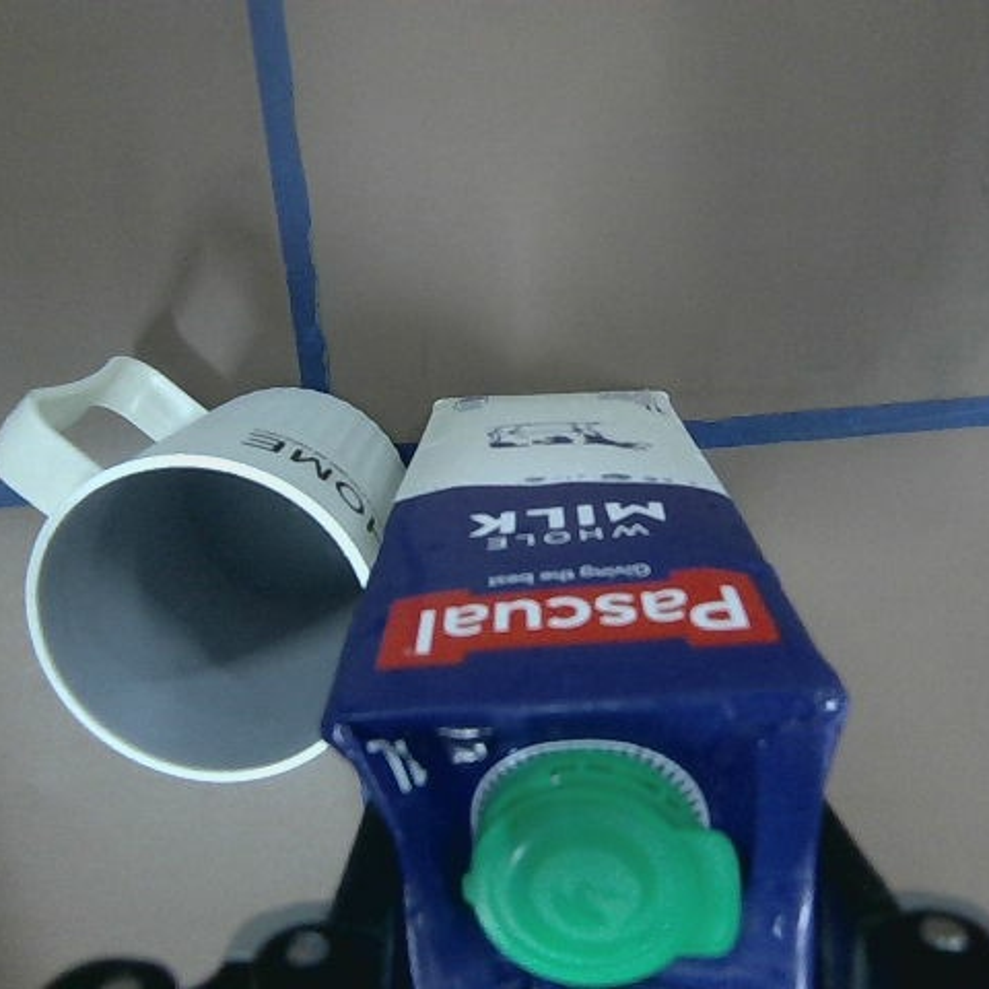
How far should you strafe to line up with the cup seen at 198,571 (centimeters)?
left 11 cm

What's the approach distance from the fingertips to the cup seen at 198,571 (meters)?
0.14 m

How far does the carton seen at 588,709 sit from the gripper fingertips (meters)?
0.06 m

